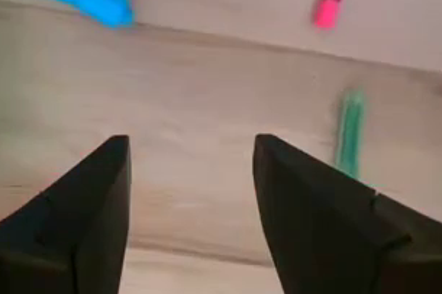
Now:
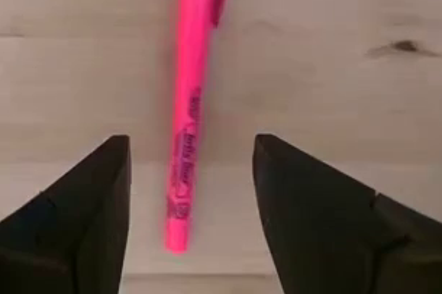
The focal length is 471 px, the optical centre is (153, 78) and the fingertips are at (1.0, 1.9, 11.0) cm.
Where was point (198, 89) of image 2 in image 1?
out of view
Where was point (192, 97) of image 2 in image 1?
out of view
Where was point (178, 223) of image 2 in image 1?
[333, 5]
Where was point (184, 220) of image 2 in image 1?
[338, 4]
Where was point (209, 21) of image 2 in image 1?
out of view
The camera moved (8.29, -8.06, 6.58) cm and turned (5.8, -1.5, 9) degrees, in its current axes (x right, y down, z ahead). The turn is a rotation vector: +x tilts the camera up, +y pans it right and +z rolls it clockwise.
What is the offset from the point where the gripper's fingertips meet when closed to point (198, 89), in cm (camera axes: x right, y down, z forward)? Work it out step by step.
Match in image 1: out of view, so can't triangulate
Depth by eye ≈ 16.3 cm
Right of the camera = (x - centre x) × depth / focal length = (198 - 153) × 16.3 / 471 = 1.6 cm
Down from the camera = (y - centre y) × depth / focal length = (89 - 78) × 16.3 / 471 = 0.4 cm
From the fingertips = (right, down, depth) - fingertips = (1.6, 0.4, 16.3) - (1.0, 1.9, 11.0) = (0.6, -1.5, 5.3) cm
Is that point where the fingertips would close? no
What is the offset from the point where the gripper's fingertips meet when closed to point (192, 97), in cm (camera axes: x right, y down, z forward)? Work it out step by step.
Match in image 1: out of view, so can't triangulate
Depth by eye ≈ 16.3 cm
Right of the camera = (x - centre x) × depth / focal length = (192 - 153) × 16.3 / 471 = 1.3 cm
Down from the camera = (y - centre y) × depth / focal length = (97 - 78) × 16.3 / 471 = 0.7 cm
From the fingertips = (right, down, depth) - fingertips = (1.3, 0.7, 16.3) - (1.0, 1.9, 11.0) = (0.3, -1.2, 5.3) cm
Is that point where the fingertips would close? no
